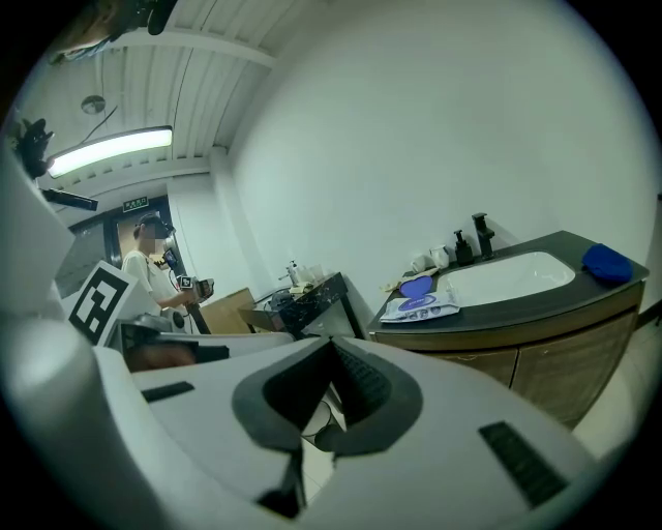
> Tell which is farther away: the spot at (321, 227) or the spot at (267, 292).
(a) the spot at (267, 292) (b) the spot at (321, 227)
a
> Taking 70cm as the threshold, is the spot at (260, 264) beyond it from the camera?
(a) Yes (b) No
a
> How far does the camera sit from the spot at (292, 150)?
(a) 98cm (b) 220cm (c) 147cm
a
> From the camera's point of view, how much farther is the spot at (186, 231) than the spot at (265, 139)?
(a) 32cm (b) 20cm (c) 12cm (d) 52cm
a
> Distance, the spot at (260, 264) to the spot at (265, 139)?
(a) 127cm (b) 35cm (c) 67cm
a
